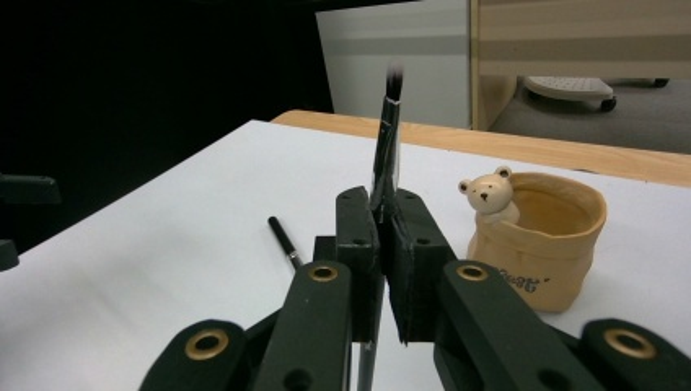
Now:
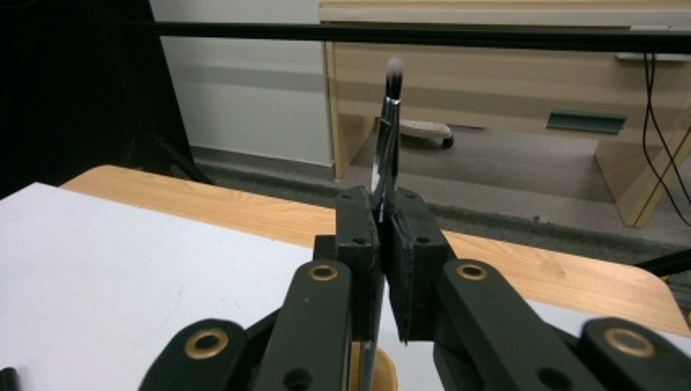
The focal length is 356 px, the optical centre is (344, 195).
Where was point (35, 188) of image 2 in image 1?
[252, 123]
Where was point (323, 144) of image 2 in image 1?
[462, 109]
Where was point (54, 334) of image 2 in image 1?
[293, 204]
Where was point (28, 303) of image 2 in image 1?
[271, 187]
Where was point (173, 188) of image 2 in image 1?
[350, 122]
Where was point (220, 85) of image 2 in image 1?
[363, 56]
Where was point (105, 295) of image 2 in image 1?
[320, 184]
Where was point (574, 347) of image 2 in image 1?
on the gripper
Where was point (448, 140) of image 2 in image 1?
[609, 103]
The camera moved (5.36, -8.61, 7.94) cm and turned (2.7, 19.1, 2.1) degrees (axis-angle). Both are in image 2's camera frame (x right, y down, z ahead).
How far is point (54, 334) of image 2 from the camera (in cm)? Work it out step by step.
In image 1: (293, 204)
Lens distortion: small
Without the rotation = (293, 204) rotated by (-2.7, -19.1, -2.1) degrees = (161, 227)
Shift in x = 161 - 54 = 107 px
Pixels from centre = 161 - 344 = -183 px
Depth = (focal length * move right - pixels from centre * move ahead) / shift = (356 * 5.36 - (-183) * 7.94) / 107 = (1908.16 - (-1453.02)) / 107 = 3361.18 / 107 = 31.4 cm
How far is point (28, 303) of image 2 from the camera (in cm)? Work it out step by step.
In image 1: (271, 187)
Lens distortion: small
Without the rotation = (271, 187) rotated by (-2.7, -19.1, -2.1) degrees = (133, 209)
Shift in x = 133 - 28 = 105 px
Pixels from centre = 133 - 344 = -211 px
Depth = (focal length * move right - pixels from centre * move ahead) / shift = (356 * 5.36 - (-211) * 7.94) / 105 = (1908.16 - (-1675.34)) / 105 = 3583.5 / 105 = 34.1 cm
